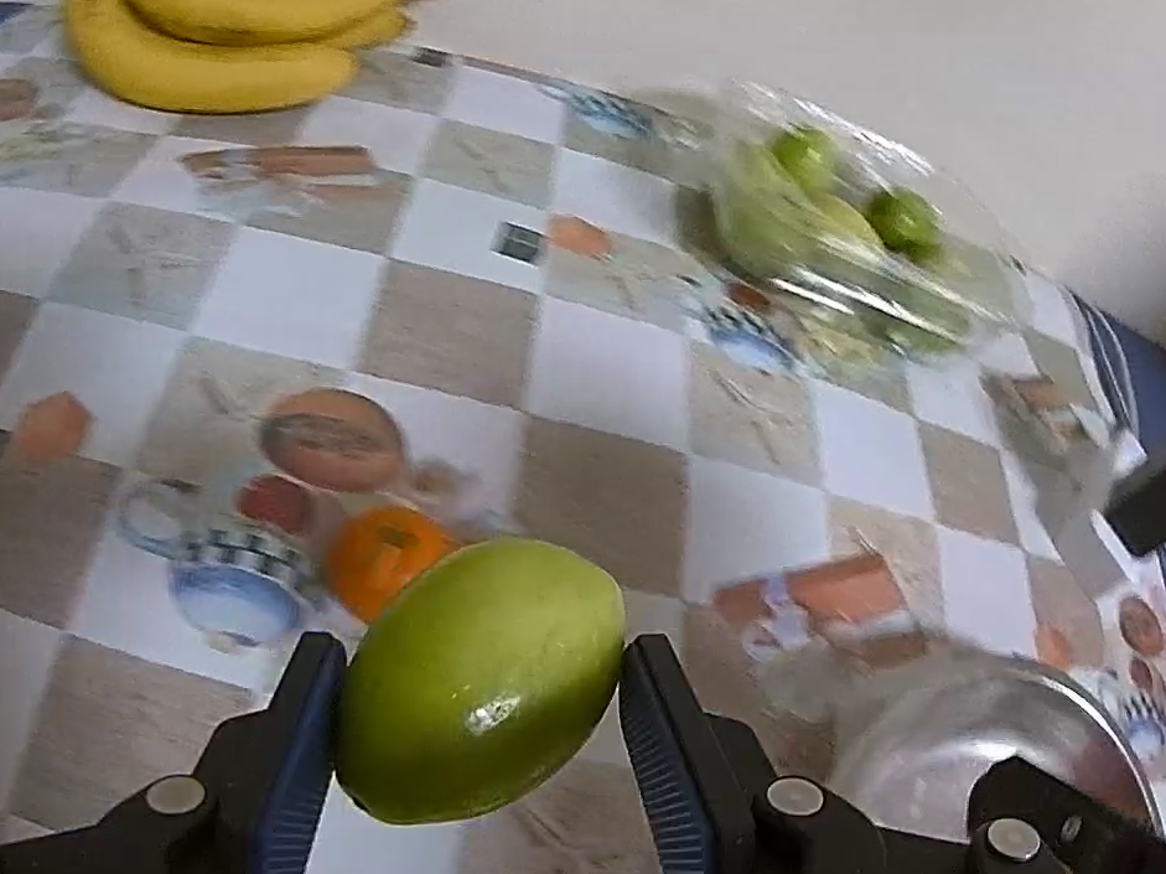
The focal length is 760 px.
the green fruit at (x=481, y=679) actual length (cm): 5.2
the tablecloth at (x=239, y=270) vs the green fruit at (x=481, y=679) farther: tablecloth
